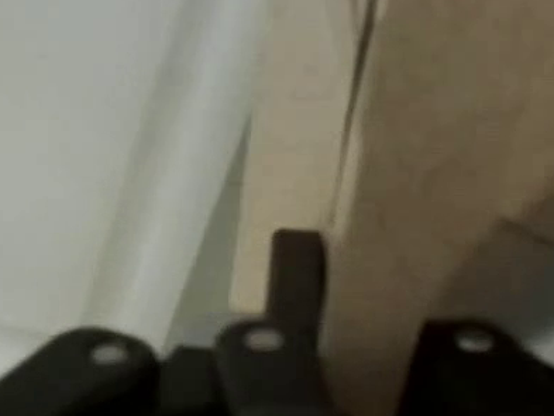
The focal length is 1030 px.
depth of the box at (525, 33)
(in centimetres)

Approximately 11.5cm.

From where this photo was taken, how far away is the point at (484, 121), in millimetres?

I'd estimate 121mm.

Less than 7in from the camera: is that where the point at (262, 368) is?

Yes.

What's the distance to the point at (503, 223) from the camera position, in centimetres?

I'd estimate 12.9cm.

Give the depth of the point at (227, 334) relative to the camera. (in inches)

I'd say 5.1in.

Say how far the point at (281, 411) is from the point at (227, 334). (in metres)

roughly 0.023m

